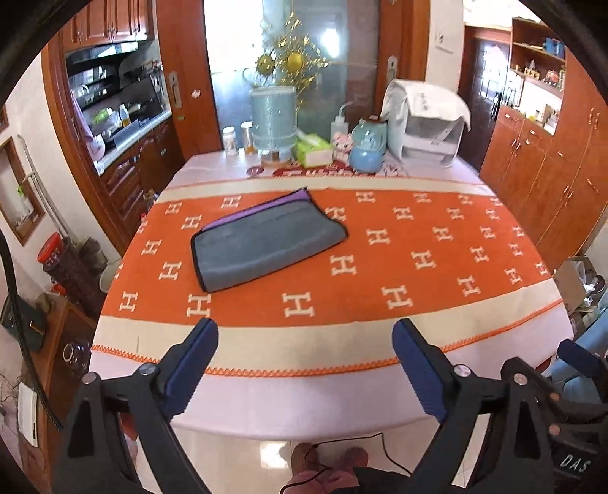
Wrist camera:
Prompt: Which is the more faraway one, point (414, 194) or point (128, 367)?
Response: The farther one is point (414, 194).

Prompt: So how far away from us is point (179, 434) in this picture in meters?
Response: Depth: 0.736 meters.

Prompt: camera to point (196, 365) distance pls
In meters, please.
Response: It's roughly 0.082 meters from the lens.

Prompt: Straight-line distance, point (285, 121) to point (162, 232) in meters?
Response: My estimate is 0.449 meters.

Prompt: Find out if point (285, 121) is farther than 0.3 meters from the camera
Write 1 for yes and 0 for no.
Response: 1

